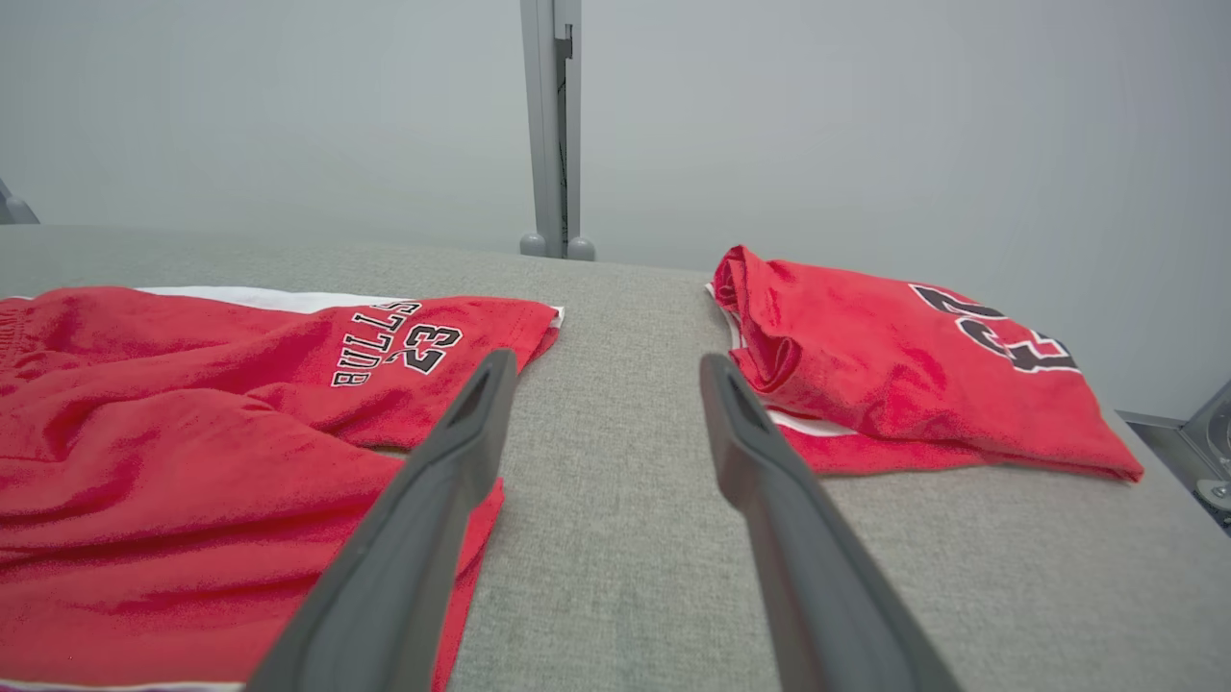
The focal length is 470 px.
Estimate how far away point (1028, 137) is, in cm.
51.7
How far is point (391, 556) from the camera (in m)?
0.061
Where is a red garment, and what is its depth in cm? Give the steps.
Pixel: (873, 354)
Opposite edges: (733, 349), (1107, 427)
Size in the image = sqrt((1107 - 733)**2 + (427 - 349)**2) = 382 px
True size ~ 19.5 cm
Depth = focal length * true size / size in the image = 470 * 19.5 / 382 = 24.0 cm
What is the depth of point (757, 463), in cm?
7.9
